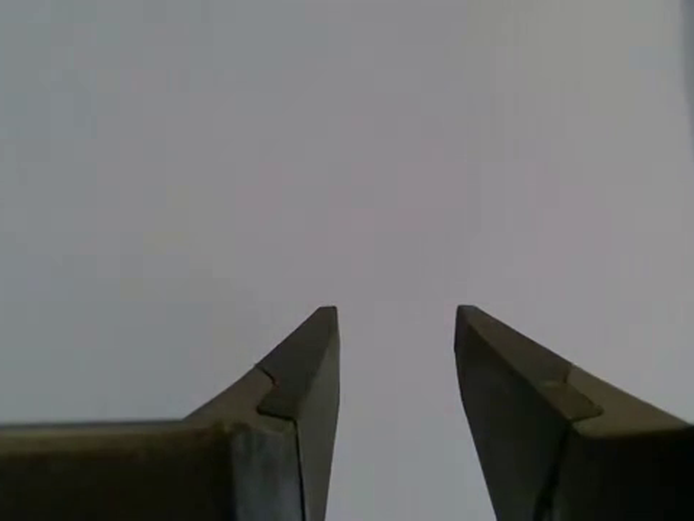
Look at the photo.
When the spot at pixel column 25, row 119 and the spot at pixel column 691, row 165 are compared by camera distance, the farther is the spot at pixel column 691, row 165.
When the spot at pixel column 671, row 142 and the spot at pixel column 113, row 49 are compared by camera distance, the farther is the spot at pixel column 671, row 142.
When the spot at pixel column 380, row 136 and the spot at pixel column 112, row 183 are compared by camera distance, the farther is the spot at pixel column 380, row 136.
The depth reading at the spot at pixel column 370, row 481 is 24.8 cm.
